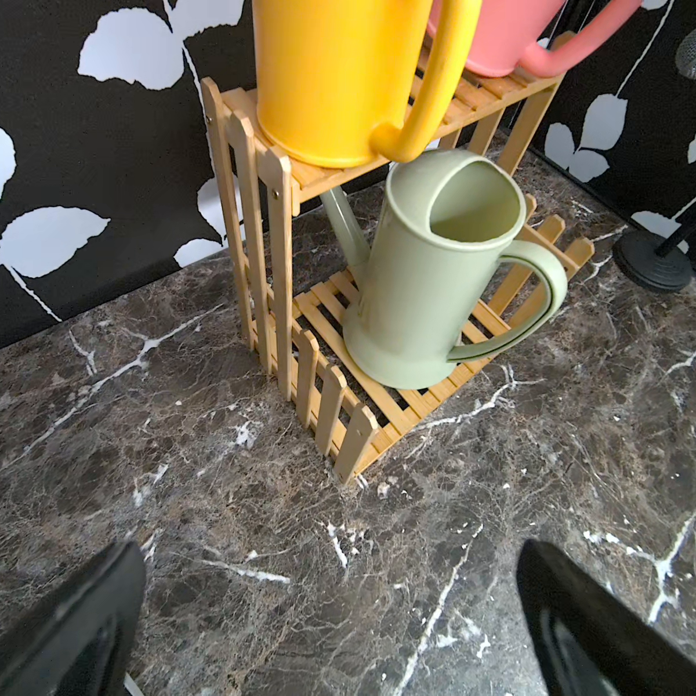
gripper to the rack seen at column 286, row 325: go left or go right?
left
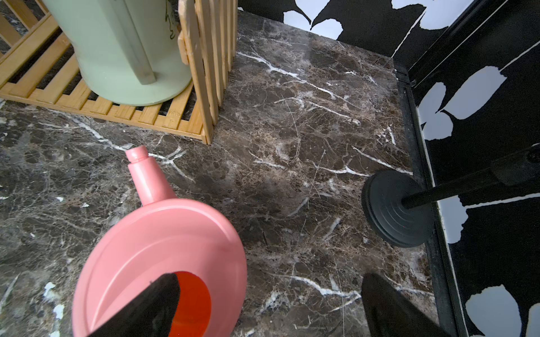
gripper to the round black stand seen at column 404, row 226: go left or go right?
right
